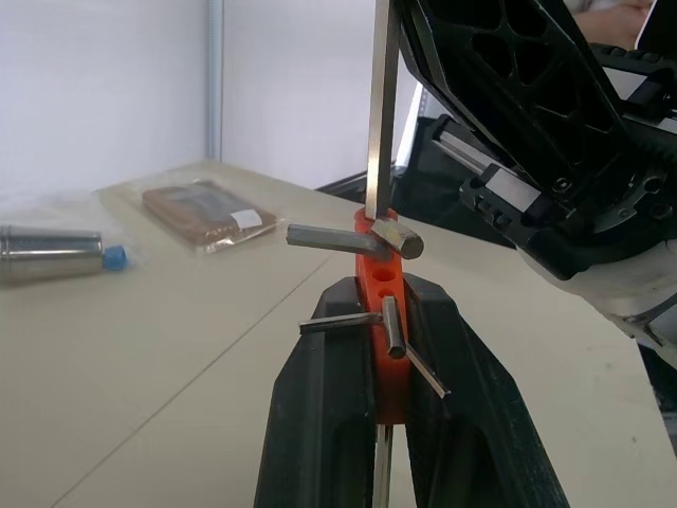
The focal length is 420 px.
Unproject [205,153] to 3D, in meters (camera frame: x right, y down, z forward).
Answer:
(-0.366, -0.279, 1.138)

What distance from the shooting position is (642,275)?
133 mm

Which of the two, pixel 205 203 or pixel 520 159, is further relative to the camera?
pixel 205 203

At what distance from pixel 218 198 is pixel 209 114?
56.7 centimetres

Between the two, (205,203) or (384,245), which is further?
(205,203)

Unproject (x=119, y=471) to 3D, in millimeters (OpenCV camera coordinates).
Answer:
(-147, 144, 275)

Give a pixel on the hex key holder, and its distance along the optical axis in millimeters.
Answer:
(381, 291), 80 millimeters

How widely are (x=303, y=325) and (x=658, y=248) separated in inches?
4.13

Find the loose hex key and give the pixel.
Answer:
(381, 105)

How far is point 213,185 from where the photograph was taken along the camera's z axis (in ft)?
2.210

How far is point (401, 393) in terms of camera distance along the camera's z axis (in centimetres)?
7.0

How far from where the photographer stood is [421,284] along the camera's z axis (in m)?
0.084

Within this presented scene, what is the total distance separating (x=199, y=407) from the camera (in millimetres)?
330

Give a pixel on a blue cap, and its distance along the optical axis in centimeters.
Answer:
[114,258], 46.6 centimeters

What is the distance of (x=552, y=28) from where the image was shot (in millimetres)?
72

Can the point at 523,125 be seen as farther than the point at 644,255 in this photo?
No

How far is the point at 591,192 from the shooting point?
0.099m

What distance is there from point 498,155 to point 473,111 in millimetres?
21

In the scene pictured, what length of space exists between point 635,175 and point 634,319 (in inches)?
3.43

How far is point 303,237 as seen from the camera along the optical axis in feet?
0.269
